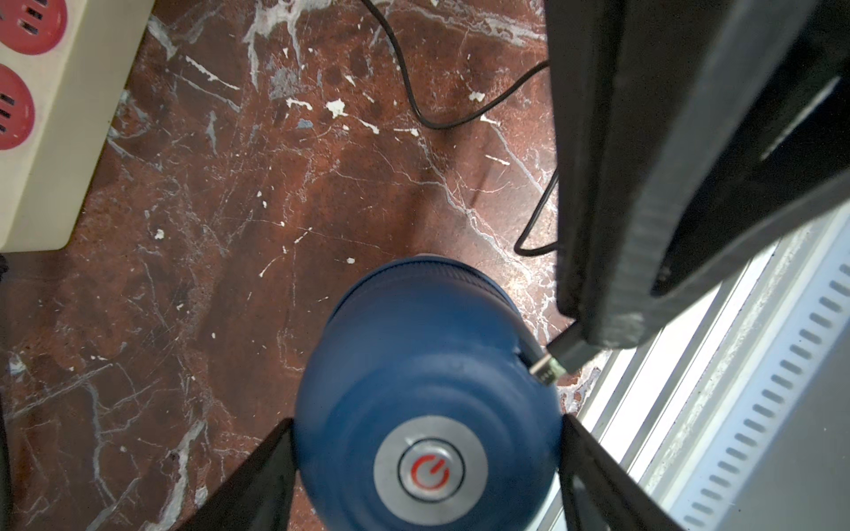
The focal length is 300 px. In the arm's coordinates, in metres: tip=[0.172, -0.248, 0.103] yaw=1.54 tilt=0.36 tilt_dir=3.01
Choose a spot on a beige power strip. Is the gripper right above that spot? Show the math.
Beige power strip: pixel (75, 78)
Where the gripper would land: (422, 432)
Gap right in the picture: about -0.166 m
Gap up in the picture: about 0.130 m
Picture right, in the arm's axes = (cos(yaw), sin(yaw)) = (cos(1.54), sin(1.54)) = (0.031, 1.000)
Picture up, in the arm's axes = (-sin(yaw), cos(yaw)) = (-1.000, 0.031)
Move = gap right * picture right + gap up * picture up = -0.166 * (0.031, 1.000) + 0.130 * (-1.000, 0.031) = (-0.135, -0.162) m
New position = tip + move = (0.172, -0.248) + (-0.135, -0.162) = (0.037, -0.410) m
Length of the move = sqrt((-0.135)^2 + (-0.162)^2) = 0.211 m
Lined up (within 0.02 m)? 0.211 >= 0.02, so no
